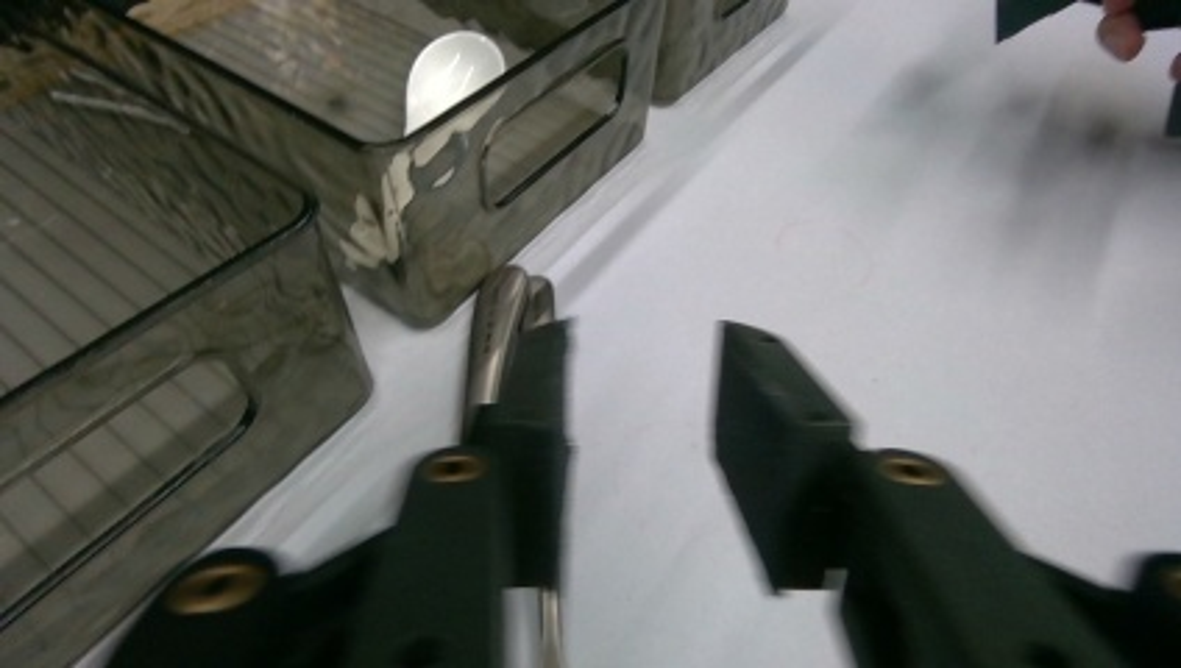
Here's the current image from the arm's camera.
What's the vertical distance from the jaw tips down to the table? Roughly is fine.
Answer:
Approximately 8 centimeters.
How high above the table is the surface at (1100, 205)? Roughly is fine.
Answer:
Approximately 0 centimeters.
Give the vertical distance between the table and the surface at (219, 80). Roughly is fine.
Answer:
Approximately 8 centimeters.
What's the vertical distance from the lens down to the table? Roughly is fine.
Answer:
Approximately 17 centimeters.
